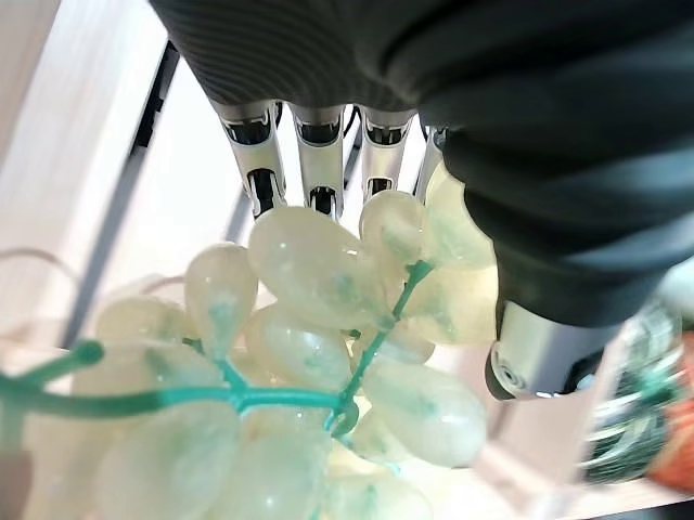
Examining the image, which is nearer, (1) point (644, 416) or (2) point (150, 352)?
(2) point (150, 352)

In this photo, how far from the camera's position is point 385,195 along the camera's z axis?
113 millimetres

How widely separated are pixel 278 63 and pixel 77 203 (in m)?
0.228

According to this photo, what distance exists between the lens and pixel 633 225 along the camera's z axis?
0.053 m

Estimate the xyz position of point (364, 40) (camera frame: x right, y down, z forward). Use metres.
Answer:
(0.002, -0.035, 0.049)

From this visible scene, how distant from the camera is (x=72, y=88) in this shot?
205 mm

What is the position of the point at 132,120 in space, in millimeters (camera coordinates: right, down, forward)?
(-148, -108, 227)

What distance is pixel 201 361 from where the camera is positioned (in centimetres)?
10.5

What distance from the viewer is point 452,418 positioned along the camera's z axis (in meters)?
0.108

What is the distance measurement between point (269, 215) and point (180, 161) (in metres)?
0.181

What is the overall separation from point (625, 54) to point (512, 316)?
0.186 ft

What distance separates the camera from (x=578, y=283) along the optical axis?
0.210 ft

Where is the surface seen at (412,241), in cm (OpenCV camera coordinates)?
(1.9, -1.3, 11.2)

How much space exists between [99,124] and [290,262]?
8.18 inches

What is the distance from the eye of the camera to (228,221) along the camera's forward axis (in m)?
0.267

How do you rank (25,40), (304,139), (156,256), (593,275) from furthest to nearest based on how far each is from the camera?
(156,256)
(25,40)
(304,139)
(593,275)

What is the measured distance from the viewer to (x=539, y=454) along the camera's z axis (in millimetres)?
307

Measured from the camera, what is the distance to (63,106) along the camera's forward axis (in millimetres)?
205

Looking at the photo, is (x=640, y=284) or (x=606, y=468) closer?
(x=640, y=284)

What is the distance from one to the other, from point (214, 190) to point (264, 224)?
0.583 feet

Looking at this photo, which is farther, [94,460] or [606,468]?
[606,468]

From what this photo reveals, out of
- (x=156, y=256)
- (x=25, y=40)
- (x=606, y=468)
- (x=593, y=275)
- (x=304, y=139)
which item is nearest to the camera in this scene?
(x=593, y=275)
